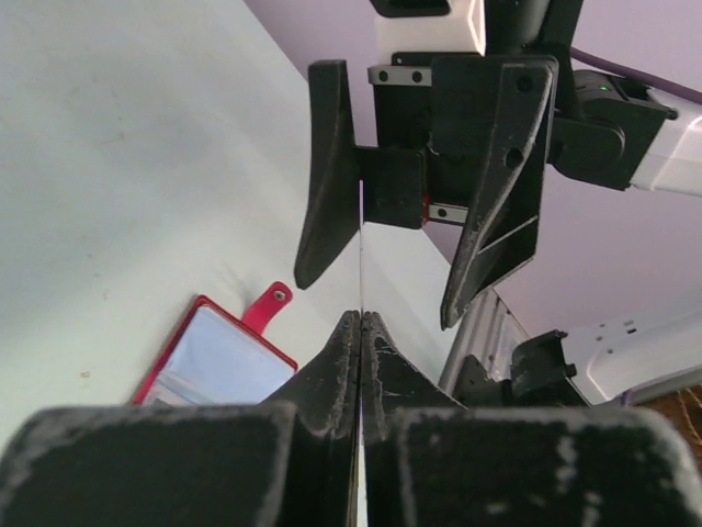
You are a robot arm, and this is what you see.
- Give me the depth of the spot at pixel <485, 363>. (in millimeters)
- Estimated at 654 millimeters.
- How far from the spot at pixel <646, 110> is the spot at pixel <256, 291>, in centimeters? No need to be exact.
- Roughly 32 centimeters.
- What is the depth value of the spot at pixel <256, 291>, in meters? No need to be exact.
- 0.42 meters or so.
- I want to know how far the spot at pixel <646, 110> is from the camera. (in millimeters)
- It's roughly 279 millimeters from the lens.
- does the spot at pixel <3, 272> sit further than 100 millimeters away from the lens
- Yes
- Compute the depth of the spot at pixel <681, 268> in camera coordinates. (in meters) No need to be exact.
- Its depth is about 0.68 meters.
